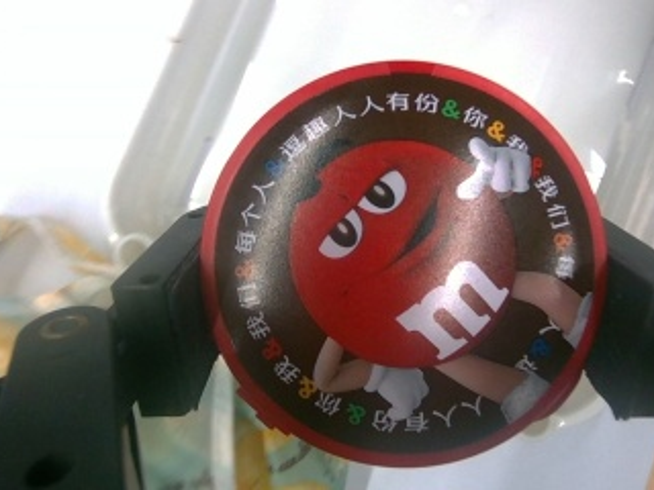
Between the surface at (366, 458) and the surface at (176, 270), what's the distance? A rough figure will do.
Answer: 48mm.
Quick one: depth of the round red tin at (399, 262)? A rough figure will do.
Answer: 78mm.
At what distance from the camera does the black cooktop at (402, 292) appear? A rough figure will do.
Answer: Not found.
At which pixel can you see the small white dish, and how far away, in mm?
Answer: Not in this picture.
